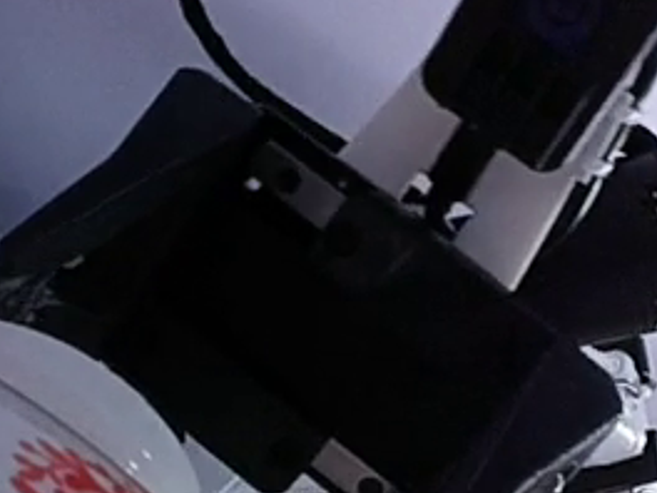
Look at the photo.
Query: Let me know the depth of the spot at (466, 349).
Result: 18.3 centimetres
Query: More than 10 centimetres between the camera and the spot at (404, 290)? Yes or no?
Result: Yes
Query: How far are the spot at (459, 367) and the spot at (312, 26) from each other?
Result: 48.4 centimetres
